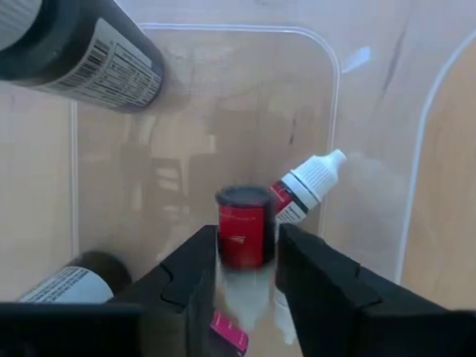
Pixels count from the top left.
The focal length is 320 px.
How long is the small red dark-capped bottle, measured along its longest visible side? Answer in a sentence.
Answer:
Measured end to end, the small red dark-capped bottle is approximately 2.6 cm.
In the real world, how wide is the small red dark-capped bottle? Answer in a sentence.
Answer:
The span of the small red dark-capped bottle from edge to edge is 1.8 cm.
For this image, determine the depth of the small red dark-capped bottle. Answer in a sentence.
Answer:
From the lens, the small red dark-capped bottle is about 9.7 cm away.
